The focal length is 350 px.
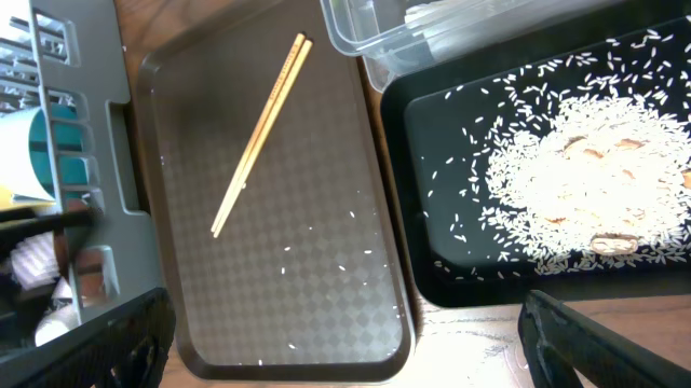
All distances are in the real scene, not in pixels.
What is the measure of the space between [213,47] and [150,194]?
200 millimetres

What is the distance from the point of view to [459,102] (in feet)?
0.987

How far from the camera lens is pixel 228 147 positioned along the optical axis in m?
0.403

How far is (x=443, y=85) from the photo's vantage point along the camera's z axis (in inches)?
11.89

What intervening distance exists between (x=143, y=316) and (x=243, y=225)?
320 millimetres

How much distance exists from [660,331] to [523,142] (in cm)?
16.4

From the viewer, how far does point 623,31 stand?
25.1 cm

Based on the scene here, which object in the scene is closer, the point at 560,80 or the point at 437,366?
the point at 560,80

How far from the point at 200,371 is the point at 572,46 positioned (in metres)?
0.498

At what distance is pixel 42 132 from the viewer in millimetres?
386

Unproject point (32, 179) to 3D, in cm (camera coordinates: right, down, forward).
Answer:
(-33.5, -1.4, 37.6)

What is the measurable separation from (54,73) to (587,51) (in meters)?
0.533

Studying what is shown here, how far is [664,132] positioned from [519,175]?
0.096 metres

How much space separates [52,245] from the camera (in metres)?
0.348

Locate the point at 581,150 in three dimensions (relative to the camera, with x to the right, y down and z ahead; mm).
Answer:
(182, -32, 264)

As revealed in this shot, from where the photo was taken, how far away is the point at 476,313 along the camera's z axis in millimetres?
297

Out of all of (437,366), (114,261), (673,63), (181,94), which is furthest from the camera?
(181,94)

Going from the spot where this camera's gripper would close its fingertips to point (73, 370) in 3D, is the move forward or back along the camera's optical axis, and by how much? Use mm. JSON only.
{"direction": "back", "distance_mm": 33}

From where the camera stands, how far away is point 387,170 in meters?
0.327

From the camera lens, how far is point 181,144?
434 mm

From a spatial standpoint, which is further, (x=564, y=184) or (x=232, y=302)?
(x=232, y=302)

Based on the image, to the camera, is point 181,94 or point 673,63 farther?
point 181,94

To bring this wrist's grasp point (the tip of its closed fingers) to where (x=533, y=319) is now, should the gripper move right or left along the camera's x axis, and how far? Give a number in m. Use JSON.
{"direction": "right", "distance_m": 0.049}

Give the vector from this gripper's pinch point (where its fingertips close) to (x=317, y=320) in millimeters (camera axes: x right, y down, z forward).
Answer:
(-24, 96, 263)

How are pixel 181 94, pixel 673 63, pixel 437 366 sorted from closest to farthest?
pixel 673 63
pixel 437 366
pixel 181 94

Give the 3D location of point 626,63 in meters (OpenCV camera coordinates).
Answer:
(0.207, -0.094, 0.253)

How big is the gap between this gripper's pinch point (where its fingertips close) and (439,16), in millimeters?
203
